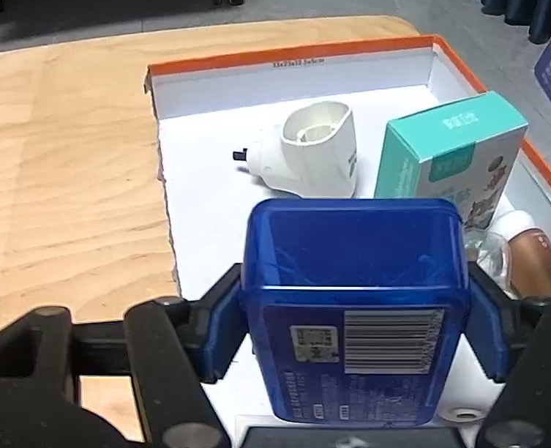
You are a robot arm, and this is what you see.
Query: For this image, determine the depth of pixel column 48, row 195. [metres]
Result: 0.362 metres.
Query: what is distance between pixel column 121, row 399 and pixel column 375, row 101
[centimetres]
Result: 29.3 centimetres.
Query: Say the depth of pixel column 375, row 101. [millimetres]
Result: 425 millimetres.
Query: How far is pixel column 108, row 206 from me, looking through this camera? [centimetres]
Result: 35.5 centimetres.
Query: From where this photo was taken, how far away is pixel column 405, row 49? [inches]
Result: 16.1 inches.
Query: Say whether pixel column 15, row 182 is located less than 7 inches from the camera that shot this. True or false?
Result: False.
